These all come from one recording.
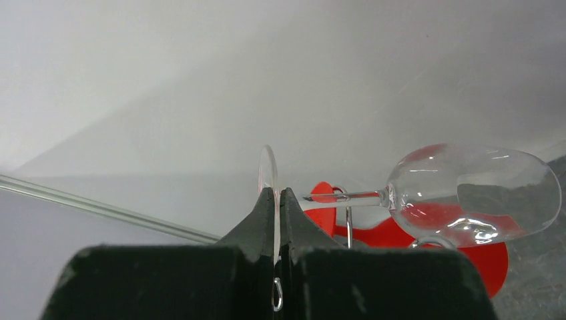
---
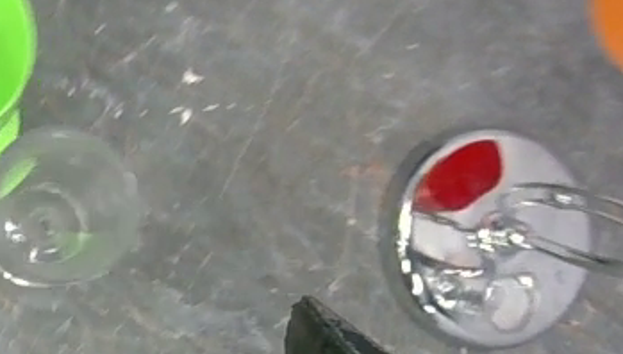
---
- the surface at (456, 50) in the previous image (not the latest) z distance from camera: 33 centimeters
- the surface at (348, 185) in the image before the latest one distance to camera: 61 centimeters
